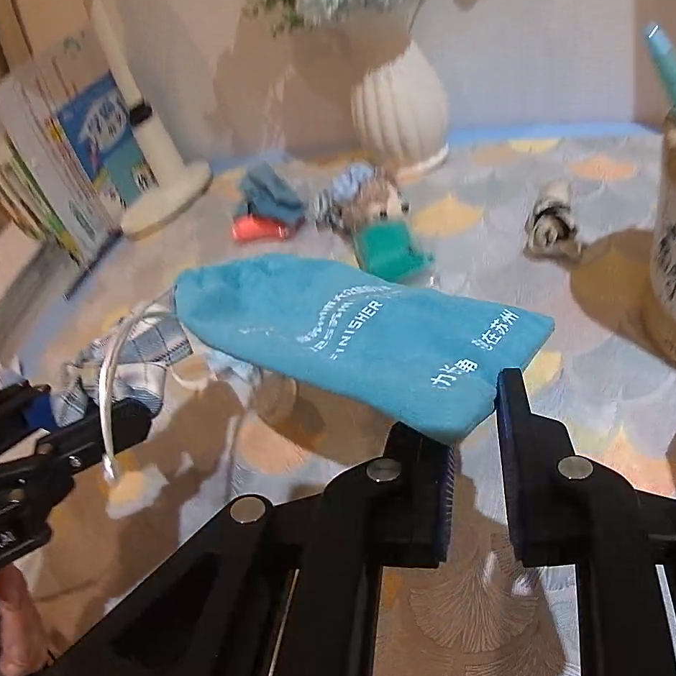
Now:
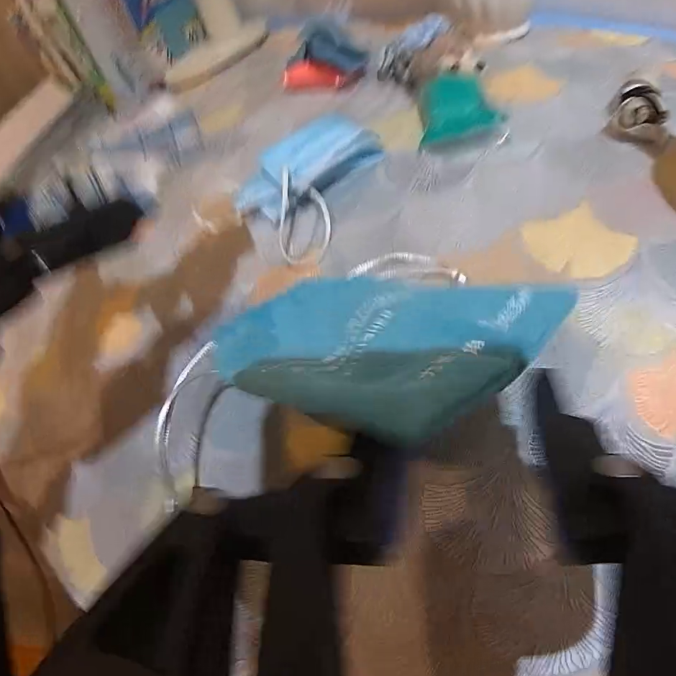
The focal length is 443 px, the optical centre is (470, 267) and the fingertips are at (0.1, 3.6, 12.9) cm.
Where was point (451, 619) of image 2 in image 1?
out of view
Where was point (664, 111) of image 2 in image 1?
[573, 226]
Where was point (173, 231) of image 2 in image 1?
[160, 395]
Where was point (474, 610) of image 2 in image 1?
out of view
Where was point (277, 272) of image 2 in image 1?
[260, 427]
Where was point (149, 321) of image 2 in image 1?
[156, 477]
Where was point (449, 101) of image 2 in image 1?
[382, 247]
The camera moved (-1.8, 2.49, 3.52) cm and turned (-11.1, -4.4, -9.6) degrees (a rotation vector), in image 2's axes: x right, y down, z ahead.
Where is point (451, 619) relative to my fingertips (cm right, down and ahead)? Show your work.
Same point in image 1: out of view, so can't triangulate
Depth ≈ 12.0 cm
Right of the camera ≈ -0.7 cm
Down from the camera ≈ 12.4 cm
Offset = (right, down, depth) - fingertips = (-0.7, 12.4, 12.0) - (0.1, 3.6, 12.9) = (-0.8, 8.8, -0.9) cm
Would the fingertips close on that exact spot? no
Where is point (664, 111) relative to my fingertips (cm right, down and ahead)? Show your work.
Same point in image 1: (573, 226)
Lens distortion: too large to triangulate
Depth ≈ 22.8 cm
Right of the camera ≈ 11.2 cm
Down from the camera ≈ -9.1 cm
Offset = (right, down, depth) - fingertips = (11.2, -9.1, 22.8) - (0.1, 3.6, 12.9) = (11.1, -12.7, 9.9) cm
Would the fingertips close on that exact spot? no
